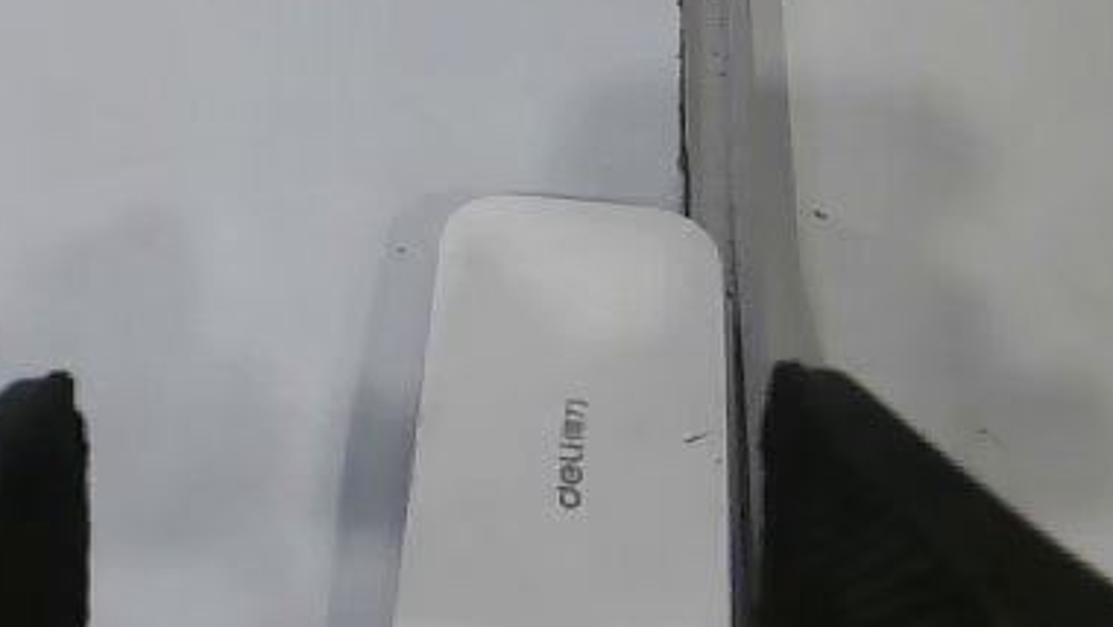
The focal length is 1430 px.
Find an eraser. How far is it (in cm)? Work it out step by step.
Pixel: (560, 517)
Endpoints: (409, 510), (727, 539)
Apparent span = sqrt((727 - 409)**2 + (539 - 510)**2) = 319 px
Actual span ~ 5.9 cm
Distance from the camera = focal length * actual span / apparent span = 1430 * 5.9 / 319 = 26.4 cm
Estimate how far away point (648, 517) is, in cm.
26.8
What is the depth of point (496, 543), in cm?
26.6
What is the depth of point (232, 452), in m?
0.310
